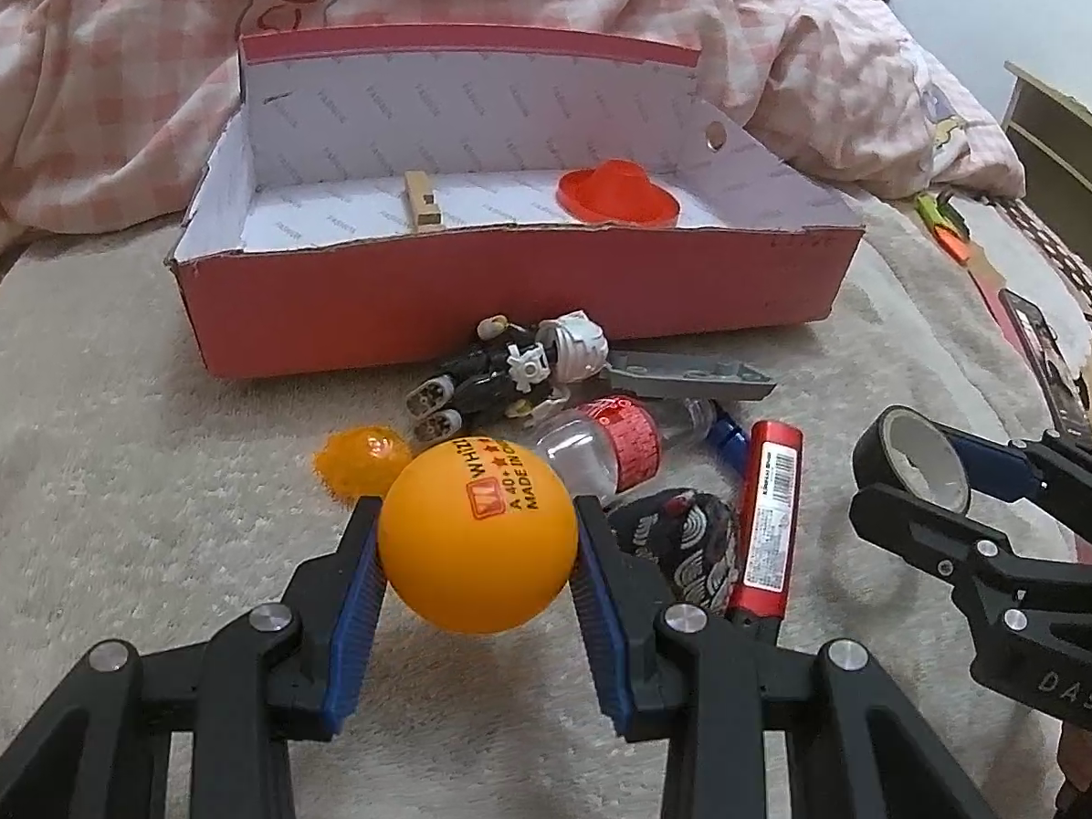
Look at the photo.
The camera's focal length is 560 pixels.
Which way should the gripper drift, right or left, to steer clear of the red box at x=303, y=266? right
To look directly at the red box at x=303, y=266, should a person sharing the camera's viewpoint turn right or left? left
